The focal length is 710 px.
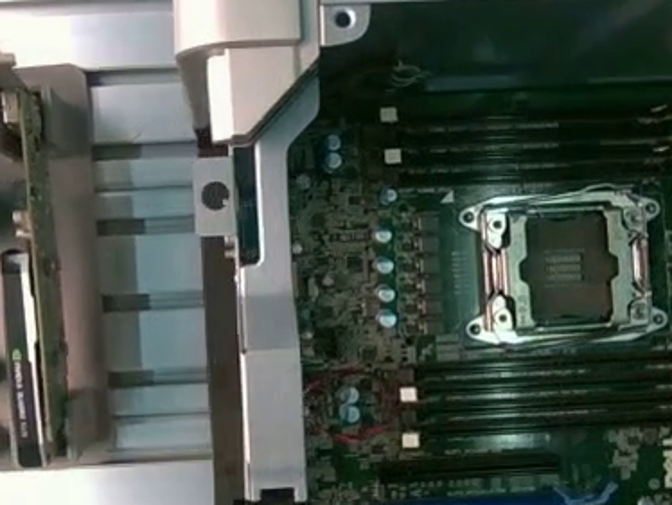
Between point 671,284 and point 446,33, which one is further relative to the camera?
point 671,284

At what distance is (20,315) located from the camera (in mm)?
274

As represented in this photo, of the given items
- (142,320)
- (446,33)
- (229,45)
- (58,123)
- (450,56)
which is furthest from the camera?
(142,320)

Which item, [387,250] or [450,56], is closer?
[450,56]

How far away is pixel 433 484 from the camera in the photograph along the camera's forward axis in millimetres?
359

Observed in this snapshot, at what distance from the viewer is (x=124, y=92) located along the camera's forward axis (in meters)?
0.364

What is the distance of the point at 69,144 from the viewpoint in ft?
1.156

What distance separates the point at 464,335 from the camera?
0.365m

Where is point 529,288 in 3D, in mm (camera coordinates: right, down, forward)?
(94, 18, 363)

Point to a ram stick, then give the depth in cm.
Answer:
(36, 288), 27.5 cm

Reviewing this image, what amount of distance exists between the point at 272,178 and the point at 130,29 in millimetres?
197

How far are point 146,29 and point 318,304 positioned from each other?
0.565ft

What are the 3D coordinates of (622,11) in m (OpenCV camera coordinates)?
(0.097, -0.083, 0.257)

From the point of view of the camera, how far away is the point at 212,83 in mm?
212

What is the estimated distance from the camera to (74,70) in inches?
14.00

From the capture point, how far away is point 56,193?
13.76 inches

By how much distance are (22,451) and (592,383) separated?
0.895ft

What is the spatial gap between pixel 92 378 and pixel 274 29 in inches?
8.71

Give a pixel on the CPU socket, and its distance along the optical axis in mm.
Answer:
(566, 268), 371 mm
